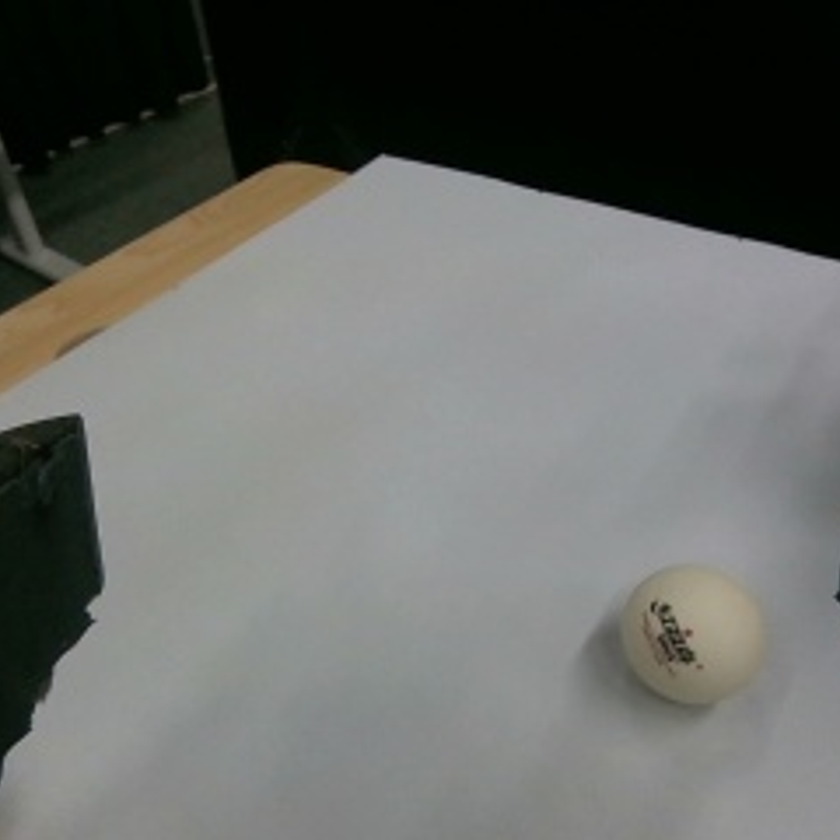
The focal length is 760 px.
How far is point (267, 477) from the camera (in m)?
0.311
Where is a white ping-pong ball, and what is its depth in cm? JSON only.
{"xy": [691, 614], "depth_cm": 20.9}
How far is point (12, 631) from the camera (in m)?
0.069
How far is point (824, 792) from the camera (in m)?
0.209
